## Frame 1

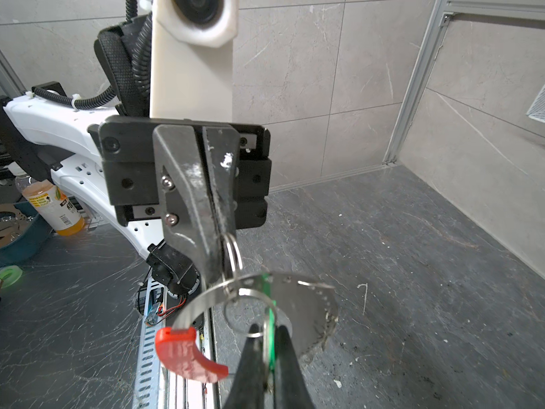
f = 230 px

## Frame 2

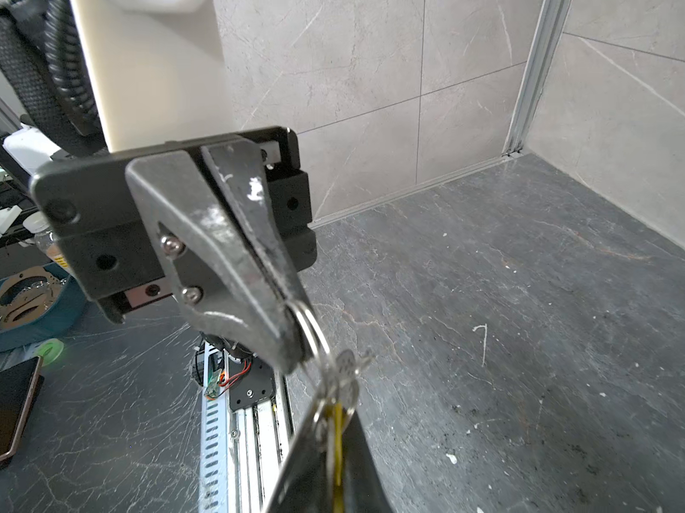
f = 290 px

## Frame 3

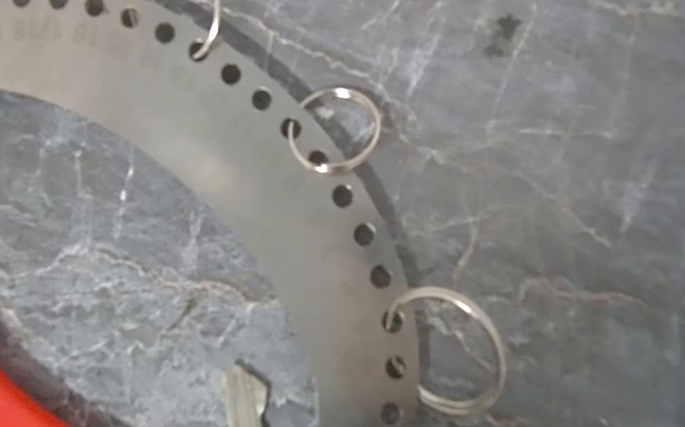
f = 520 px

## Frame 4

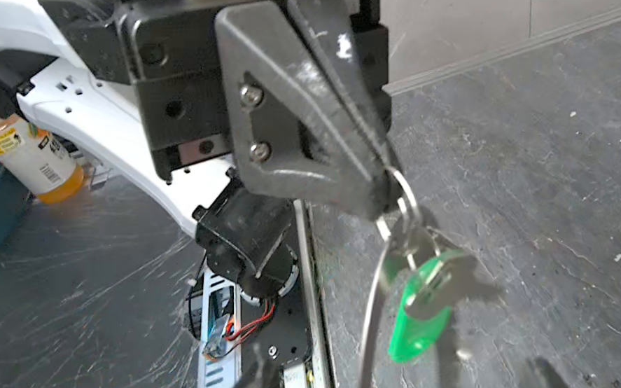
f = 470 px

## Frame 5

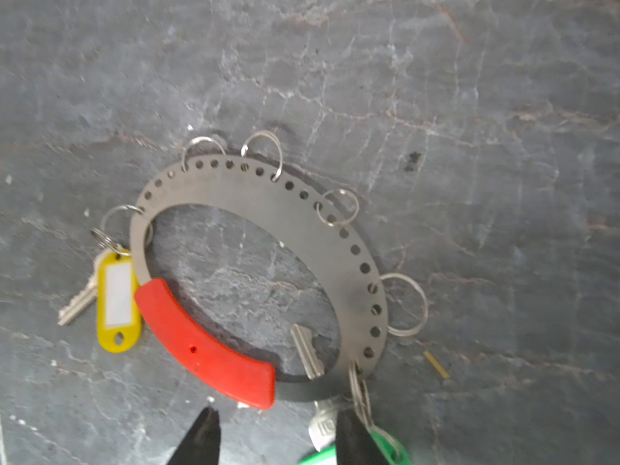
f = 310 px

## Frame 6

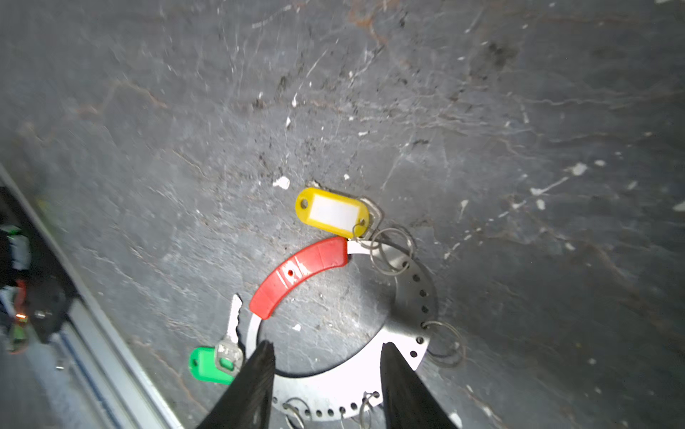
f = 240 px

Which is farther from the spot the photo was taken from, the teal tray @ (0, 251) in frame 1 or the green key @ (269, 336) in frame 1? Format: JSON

{"result": "teal tray"}

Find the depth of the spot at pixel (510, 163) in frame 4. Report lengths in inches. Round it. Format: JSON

{"result_in": 23}

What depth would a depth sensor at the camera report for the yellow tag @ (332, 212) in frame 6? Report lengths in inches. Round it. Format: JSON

{"result_in": 6}

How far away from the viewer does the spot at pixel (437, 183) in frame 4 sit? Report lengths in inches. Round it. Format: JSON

{"result_in": 23}

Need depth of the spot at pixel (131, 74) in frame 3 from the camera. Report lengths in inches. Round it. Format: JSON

{"result_in": 4}

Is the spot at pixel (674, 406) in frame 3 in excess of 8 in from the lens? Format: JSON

{"result": false}

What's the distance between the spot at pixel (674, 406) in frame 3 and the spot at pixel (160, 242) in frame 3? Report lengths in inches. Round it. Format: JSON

{"result_in": 4}

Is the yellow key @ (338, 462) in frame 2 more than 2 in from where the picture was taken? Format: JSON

{"result": true}

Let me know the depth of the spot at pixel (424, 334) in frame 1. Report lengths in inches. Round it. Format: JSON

{"result_in": 17}

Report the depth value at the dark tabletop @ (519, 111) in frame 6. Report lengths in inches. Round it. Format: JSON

{"result_in": 5}

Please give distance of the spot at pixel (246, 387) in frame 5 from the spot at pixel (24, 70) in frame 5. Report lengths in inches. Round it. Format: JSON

{"result_in": 10}

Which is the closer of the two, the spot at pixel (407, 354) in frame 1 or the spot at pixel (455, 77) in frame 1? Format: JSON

{"result": "spot at pixel (407, 354) in frame 1"}

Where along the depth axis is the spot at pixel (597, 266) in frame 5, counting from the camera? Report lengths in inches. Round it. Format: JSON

{"result_in": 5}

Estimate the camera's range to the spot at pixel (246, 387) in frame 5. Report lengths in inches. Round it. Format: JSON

{"result_in": 5}

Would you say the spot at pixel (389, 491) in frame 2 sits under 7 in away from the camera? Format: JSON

{"result": false}

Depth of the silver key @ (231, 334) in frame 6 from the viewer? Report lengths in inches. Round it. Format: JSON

{"result_in": 7}

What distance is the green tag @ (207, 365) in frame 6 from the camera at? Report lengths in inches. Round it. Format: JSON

{"result_in": 7}

